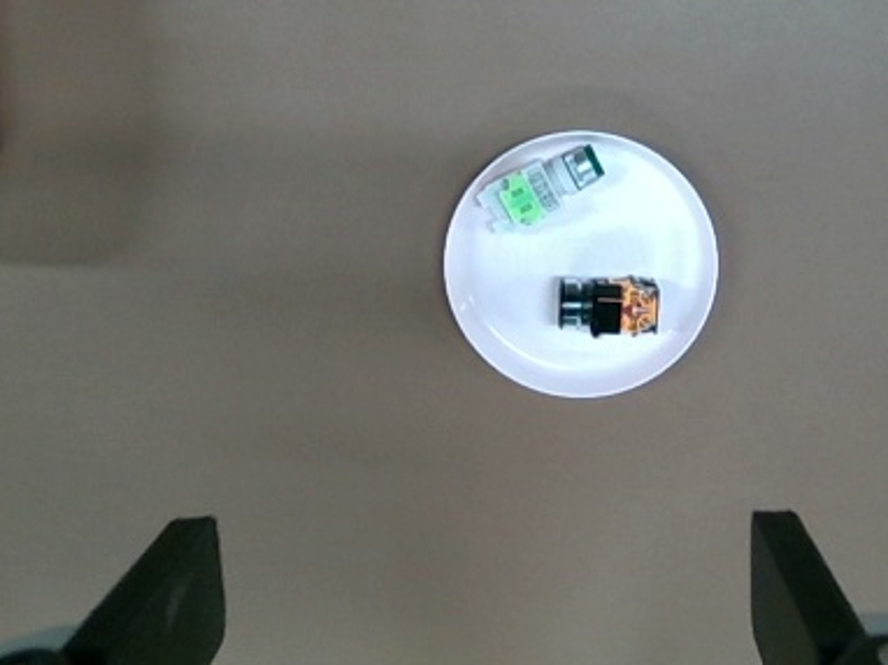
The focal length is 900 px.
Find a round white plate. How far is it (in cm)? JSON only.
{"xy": [640, 222], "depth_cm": 61.4}
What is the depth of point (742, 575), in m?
0.659
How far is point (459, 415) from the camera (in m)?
0.647
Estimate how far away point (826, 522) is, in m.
0.649
